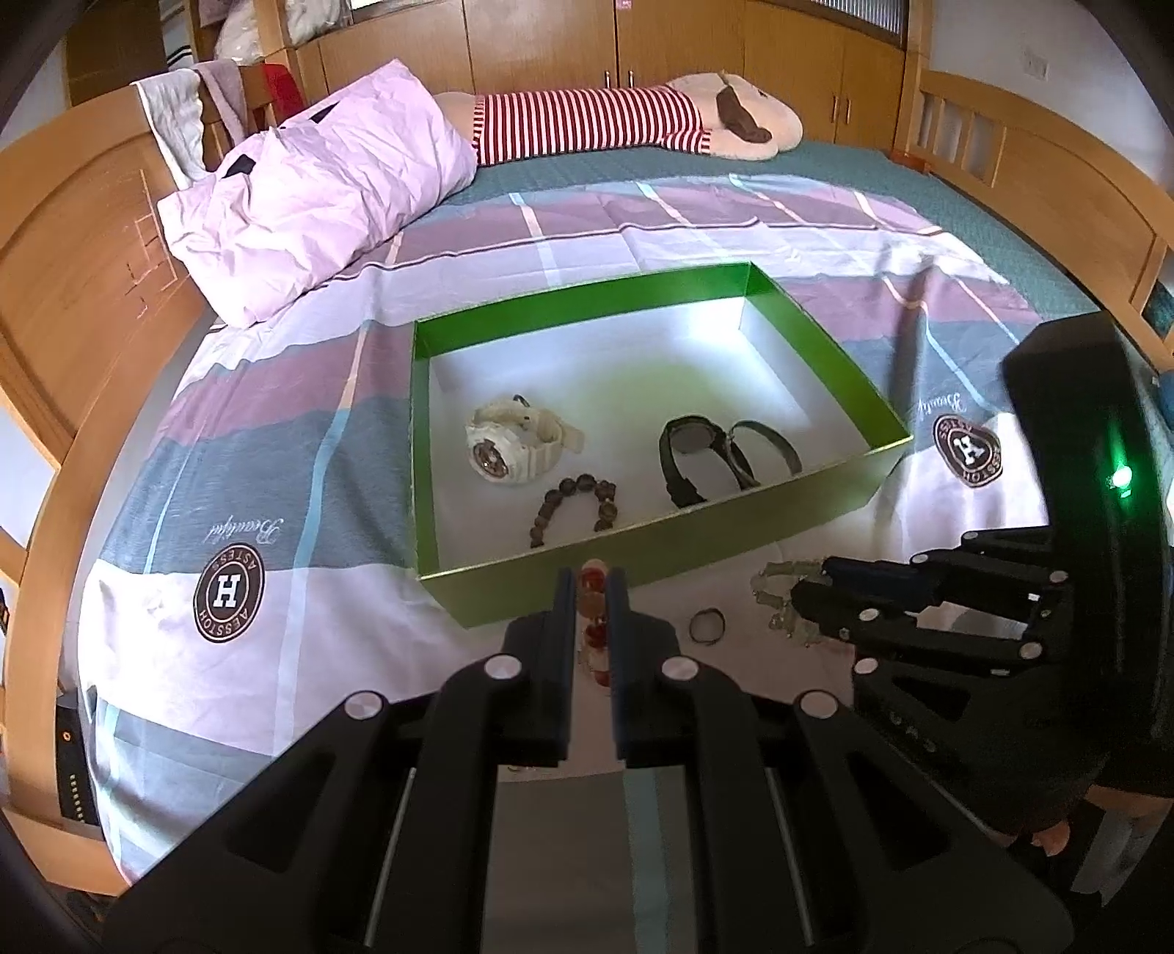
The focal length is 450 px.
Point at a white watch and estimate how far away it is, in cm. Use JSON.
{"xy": [514, 448], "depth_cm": 27.3}
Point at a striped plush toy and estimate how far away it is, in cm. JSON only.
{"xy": [624, 125], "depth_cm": 79.7}
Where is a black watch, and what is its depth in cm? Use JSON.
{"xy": [690, 456], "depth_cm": 30.5}
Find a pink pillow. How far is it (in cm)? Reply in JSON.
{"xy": [316, 191], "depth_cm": 46.0}
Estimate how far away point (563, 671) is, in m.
0.082
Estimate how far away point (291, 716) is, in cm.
20.1
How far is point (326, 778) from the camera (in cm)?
5.0
